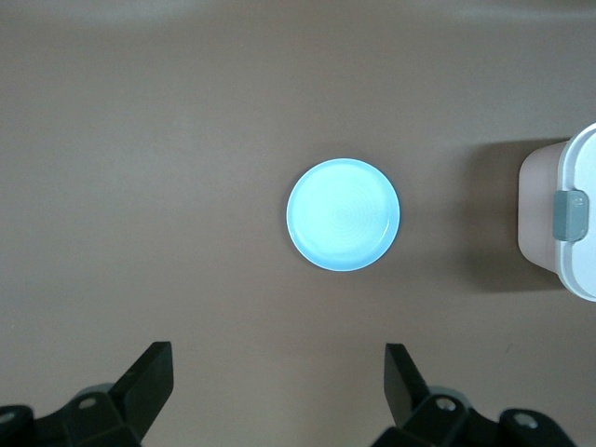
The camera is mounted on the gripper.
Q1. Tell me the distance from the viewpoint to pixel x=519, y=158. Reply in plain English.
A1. Pixel x=519, y=158 has a depth from the camera of 60 centimeters.

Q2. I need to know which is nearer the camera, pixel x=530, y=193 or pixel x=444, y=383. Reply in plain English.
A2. Of pixel x=530, y=193 and pixel x=444, y=383, the camera is closer to pixel x=530, y=193.

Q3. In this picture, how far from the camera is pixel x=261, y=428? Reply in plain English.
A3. In this image, the depth of pixel x=261, y=428 is roughly 66 centimeters.

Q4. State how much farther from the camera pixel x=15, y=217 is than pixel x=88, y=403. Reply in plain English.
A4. The depth gap between pixel x=88, y=403 and the farther pixel x=15, y=217 is 51 centimeters.

